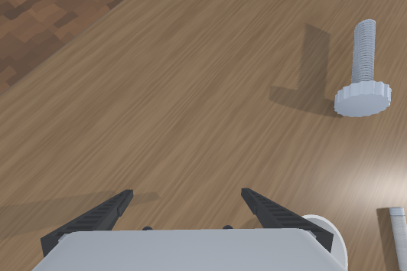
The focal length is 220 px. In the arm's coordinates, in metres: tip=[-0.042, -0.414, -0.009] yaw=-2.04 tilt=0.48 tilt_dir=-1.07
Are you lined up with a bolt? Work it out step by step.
Bolt: at (363, 70)
Spot straight below the gripper: (181, 193)
Error right in the image ≈ 0.198 m
Error up in the image ≈ 0.131 m
Image right, in the arm's axes = (cos(yaw), sin(yaw)) = (cos(-2.04), sin(-2.04)) = (-0.452, -0.892)
Image up, in the arm's axes = (-sin(yaw), cos(yaw)) = (0.892, -0.452)
Move = error right · image right + error up · image up = 0.198 · (-0.452, -0.892) + 0.131 · (0.892, -0.452) = (0.027, -0.236) m
New position = tip + move = (-0.042, -0.414) + (0.027, -0.236) = (-0.015, -0.650) m
Length of the move = √(0.027² + (-0.236)²) = 0.238 m
Lined up (within 0.02 m)? 0.238 ≥ 0.02, so no
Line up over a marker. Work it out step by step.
Marker: at (402, 245)
Spot straight below the gripper: (181, 193)
Error right in the image ≈ 0.252 m
Error up in the image ≈ -0.059 m
Image right, in the arm's axes = (cos(yaw), sin(yaw)) = (cos(-2.04), sin(-2.04)) = (-0.452, -0.892)
Image up, in the arm's axes = (-sin(yaw), cos(yaw)) = (0.892, -0.452)
Move = error right · image right + error up · image up = 0.252 · (-0.452, -0.892) + (-0.059) · (0.892, -0.452) = (-0.167, -0.198) m
New position = tip + move = (-0.042, -0.414) + (-0.167, -0.198) = (-0.209, -0.612) m
Length of the move = √((-0.167)² + (-0.198)²) = 0.259 m
Already lined up (within 0.02 m)? 0.259 ≥ 0.02, so no
